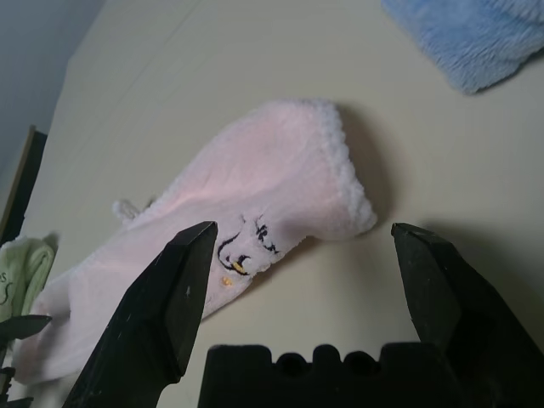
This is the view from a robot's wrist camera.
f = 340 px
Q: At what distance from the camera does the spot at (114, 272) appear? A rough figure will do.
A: Roughly 301 millimetres.
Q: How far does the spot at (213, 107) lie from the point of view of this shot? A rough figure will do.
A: 301 millimetres from the camera.
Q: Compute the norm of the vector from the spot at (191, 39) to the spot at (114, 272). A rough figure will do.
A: I'd say 283 millimetres.
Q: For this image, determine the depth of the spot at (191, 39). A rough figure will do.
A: Roughly 402 millimetres from the viewpoint.
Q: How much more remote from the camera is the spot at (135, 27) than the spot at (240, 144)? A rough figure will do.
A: By about 448 millimetres.
